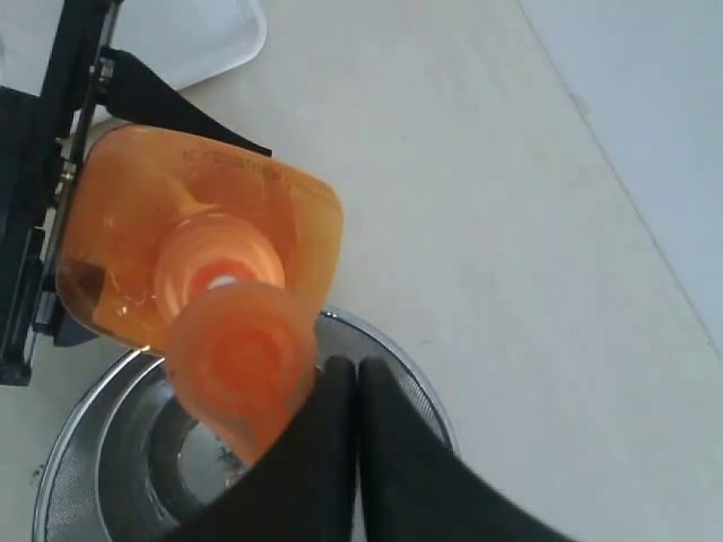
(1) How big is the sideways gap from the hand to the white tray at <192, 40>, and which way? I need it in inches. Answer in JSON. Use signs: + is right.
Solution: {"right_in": -4.5}
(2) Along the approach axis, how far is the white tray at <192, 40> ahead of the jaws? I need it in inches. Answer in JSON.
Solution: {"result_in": 12.4}
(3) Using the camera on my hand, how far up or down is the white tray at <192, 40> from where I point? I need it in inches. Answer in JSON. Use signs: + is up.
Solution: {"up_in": 2.8}
